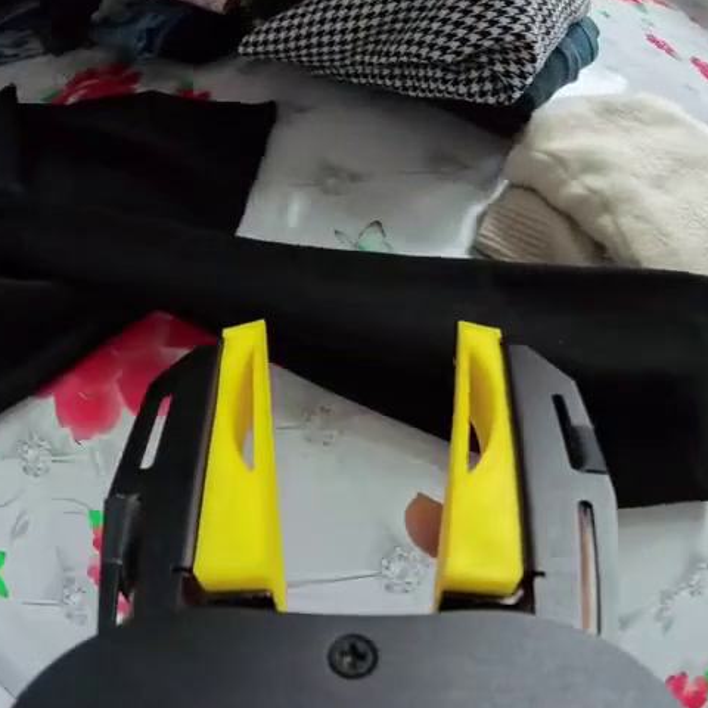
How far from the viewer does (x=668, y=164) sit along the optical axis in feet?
0.933

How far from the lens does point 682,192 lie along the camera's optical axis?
0.903 ft

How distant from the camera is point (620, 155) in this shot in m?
0.288

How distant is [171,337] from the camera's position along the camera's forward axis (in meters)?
0.312

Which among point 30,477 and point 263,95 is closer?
point 30,477

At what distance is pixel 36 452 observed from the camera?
0.894 feet

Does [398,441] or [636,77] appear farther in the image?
[636,77]

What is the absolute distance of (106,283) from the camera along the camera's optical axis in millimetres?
281

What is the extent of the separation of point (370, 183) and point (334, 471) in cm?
26.7

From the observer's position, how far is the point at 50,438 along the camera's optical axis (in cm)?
27.8

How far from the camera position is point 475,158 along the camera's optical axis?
1.324 feet

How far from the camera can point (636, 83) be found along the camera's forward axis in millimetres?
509

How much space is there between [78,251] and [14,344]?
9.9 cm

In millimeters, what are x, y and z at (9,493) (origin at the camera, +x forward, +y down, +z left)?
(258, 118, 281)

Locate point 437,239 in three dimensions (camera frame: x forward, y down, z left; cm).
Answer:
(36.4, -10.4, -7.7)

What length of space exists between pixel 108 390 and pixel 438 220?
0.325 meters

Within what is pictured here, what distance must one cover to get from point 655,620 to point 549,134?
1.427 feet

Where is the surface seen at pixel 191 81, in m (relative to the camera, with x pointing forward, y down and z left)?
(0.431, -0.344, 0.205)

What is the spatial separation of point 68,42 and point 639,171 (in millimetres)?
792

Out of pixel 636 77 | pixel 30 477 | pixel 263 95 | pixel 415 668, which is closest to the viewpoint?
pixel 415 668

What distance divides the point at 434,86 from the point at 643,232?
0.224 m

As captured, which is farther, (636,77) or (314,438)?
(636,77)

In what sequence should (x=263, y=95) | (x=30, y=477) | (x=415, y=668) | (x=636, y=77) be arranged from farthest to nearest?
(x=636, y=77), (x=263, y=95), (x=30, y=477), (x=415, y=668)
